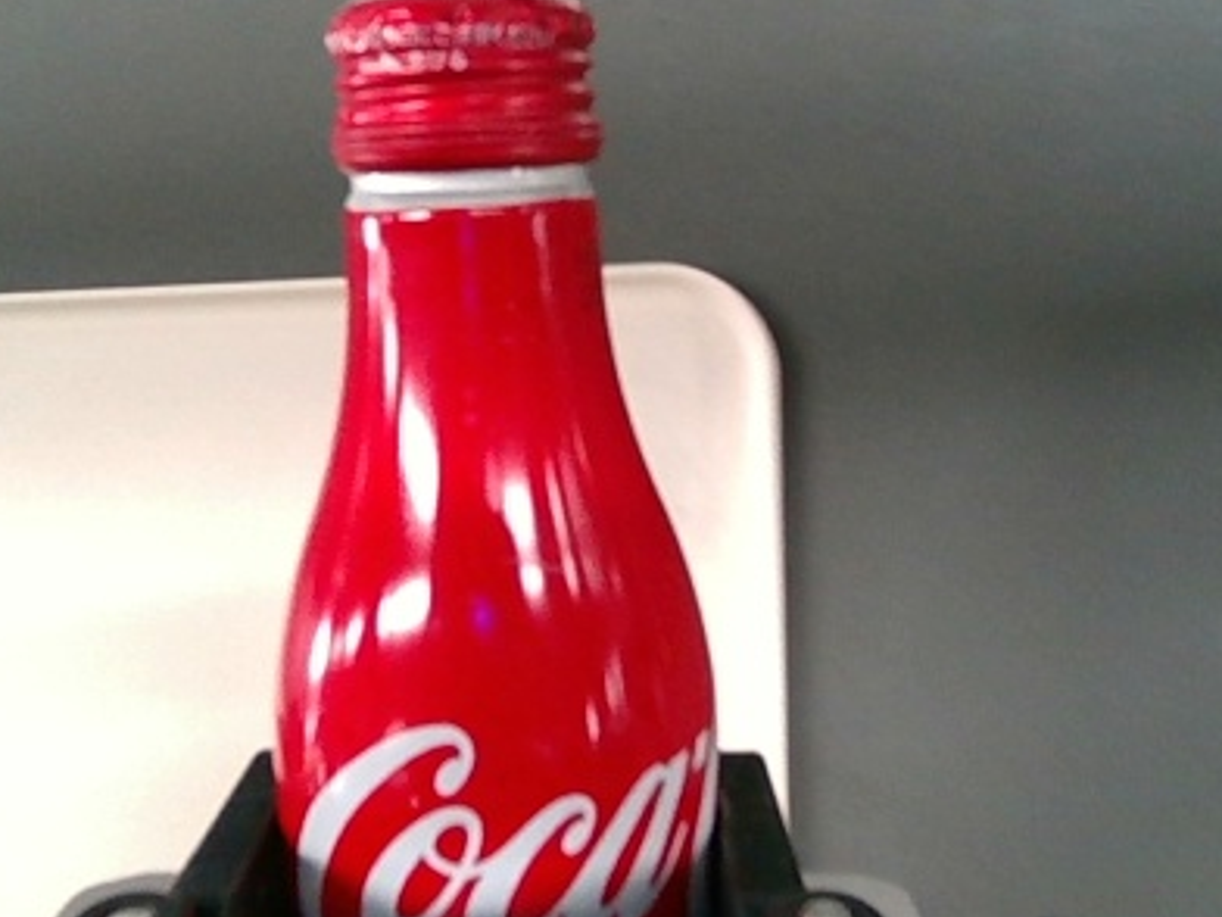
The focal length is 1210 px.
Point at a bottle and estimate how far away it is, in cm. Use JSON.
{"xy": [497, 693], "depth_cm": 11.7}
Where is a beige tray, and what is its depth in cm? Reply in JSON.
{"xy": [10, 519], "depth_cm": 41.2}
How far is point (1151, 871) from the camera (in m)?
0.35
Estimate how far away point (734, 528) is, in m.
0.37
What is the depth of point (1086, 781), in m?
0.36
